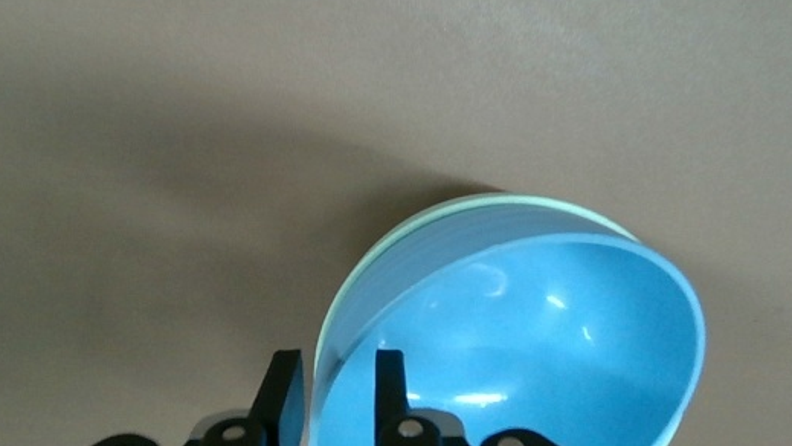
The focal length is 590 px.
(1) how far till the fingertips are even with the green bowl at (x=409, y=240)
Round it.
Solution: Approx. 3 cm
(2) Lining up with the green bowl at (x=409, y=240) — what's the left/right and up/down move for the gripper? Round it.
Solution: Right 2 cm; up 3 cm
